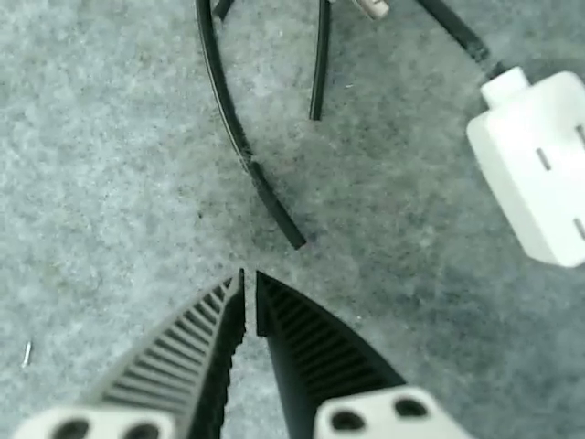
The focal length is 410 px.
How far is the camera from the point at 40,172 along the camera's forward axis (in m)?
0.15

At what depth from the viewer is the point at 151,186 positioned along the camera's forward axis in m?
0.15

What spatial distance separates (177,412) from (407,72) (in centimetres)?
11.8

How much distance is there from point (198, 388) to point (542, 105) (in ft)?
0.37

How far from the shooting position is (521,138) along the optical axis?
0.376ft

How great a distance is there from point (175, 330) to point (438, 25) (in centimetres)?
12.2

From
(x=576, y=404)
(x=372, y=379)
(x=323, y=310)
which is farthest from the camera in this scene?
(x=576, y=404)

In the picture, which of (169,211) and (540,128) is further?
(169,211)

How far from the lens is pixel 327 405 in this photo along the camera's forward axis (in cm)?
7.3

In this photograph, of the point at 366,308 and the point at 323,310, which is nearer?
the point at 323,310

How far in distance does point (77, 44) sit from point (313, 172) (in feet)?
0.32

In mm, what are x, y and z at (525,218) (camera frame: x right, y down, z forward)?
(67, 0, 120)

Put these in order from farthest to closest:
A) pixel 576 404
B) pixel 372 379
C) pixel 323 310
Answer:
pixel 576 404
pixel 323 310
pixel 372 379

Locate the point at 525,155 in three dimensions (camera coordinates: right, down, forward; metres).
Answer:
(0.065, -0.017, 0.114)

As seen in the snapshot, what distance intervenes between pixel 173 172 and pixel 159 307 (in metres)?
0.05

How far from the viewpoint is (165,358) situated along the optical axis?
89 mm

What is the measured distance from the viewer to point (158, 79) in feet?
0.48

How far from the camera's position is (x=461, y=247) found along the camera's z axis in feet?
0.45

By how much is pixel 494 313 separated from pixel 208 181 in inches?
4.14

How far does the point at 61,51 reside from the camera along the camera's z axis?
150 millimetres

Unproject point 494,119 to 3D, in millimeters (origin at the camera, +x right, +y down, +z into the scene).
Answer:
(57, -28, 117)

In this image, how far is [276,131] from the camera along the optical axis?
141 millimetres

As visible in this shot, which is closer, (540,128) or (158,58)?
(540,128)
